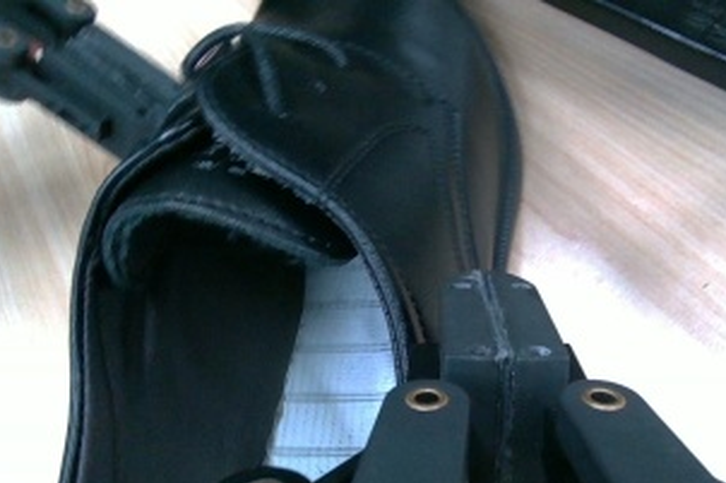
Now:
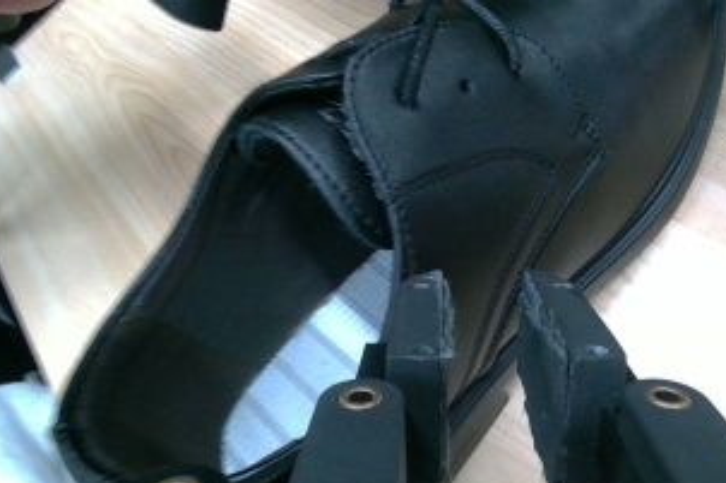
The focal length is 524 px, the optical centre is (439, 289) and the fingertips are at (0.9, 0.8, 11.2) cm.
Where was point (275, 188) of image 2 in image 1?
[164, 296]
